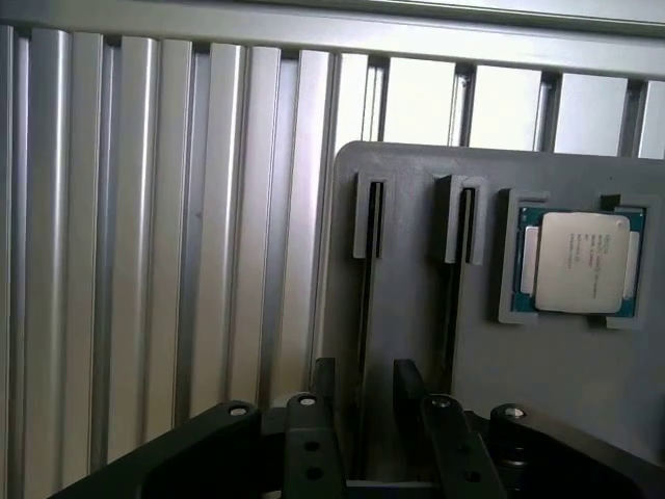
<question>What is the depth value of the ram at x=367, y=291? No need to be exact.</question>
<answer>18 cm</answer>
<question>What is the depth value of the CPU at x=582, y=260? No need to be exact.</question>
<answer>17 cm</answer>
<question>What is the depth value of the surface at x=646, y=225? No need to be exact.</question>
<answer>17 cm</answer>
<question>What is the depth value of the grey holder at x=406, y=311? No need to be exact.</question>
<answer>18 cm</answer>
